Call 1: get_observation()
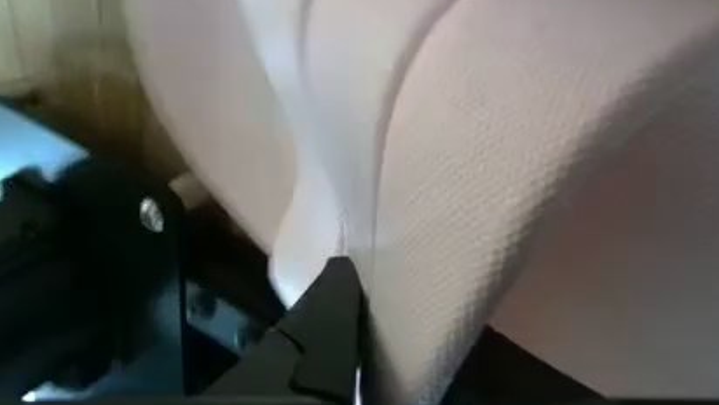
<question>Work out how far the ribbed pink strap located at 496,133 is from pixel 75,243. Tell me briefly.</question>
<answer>Around 6 inches.</answer>
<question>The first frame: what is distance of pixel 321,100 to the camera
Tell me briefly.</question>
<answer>4 inches from the camera.</answer>
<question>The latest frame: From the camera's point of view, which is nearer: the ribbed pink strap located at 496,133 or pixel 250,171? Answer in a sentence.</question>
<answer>The ribbed pink strap located at 496,133 is closer to the camera.</answer>
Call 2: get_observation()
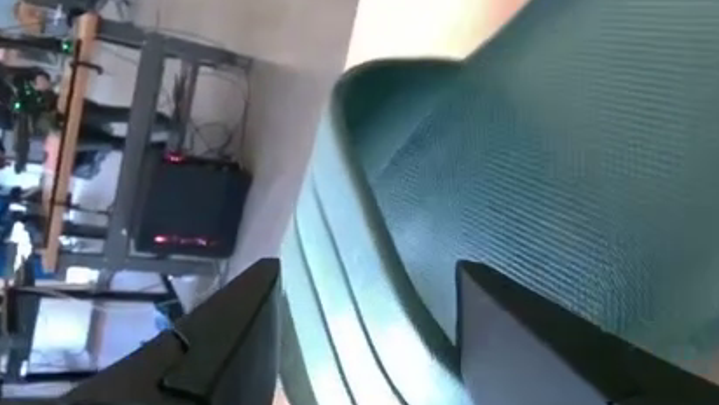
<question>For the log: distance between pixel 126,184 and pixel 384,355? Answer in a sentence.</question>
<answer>I get 111 inches.</answer>
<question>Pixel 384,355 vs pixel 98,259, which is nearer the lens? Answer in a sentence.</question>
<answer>Pixel 384,355 is closer to the camera.</answer>
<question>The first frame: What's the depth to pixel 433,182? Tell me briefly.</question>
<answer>About 3 inches.</answer>
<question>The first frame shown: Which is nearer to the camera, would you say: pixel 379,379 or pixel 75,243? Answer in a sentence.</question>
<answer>Pixel 379,379 is closer to the camera.</answer>
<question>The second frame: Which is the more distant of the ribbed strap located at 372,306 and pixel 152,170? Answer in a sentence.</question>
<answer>It's pixel 152,170.</answer>
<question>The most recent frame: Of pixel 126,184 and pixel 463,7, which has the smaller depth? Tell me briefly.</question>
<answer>Closer: pixel 463,7</answer>
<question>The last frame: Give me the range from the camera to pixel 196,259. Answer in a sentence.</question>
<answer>The camera is 114 inches from pixel 196,259.</answer>
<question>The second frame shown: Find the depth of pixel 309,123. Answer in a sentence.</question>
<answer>I'd estimate 93 inches.</answer>
